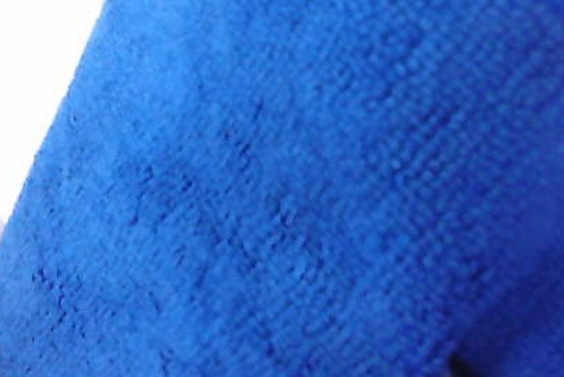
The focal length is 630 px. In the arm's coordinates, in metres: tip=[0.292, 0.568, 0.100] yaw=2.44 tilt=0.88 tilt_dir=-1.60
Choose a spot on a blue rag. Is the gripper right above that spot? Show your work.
Blue rag: at (354, 149)
Where the gripper would land: (272, 327)
Offset right in the image: about 0.017 m
Offset up in the image: about 0.031 m
Image right, in the arm's axes = (cos(yaw), sin(yaw)) = (cos(2.44), sin(2.44)) = (-0.764, 0.645)
Image up, in the arm's axes = (-sin(yaw), cos(yaw)) = (-0.645, -0.764)
Move = offset right * image right + offset up * image up = 0.017 * (-0.764, 0.645) + 0.031 * (-0.645, -0.764) = (-0.033, -0.013) m
Goal = tip + move = (0.292, 0.568) + (-0.033, -0.013) = (0.259, 0.555) m
Distance to move = sqrt((-0.033)^2 + (-0.013)^2) = 0.035 m
Lined up (within 0.02 m)? 0.035 >= 0.02, so no
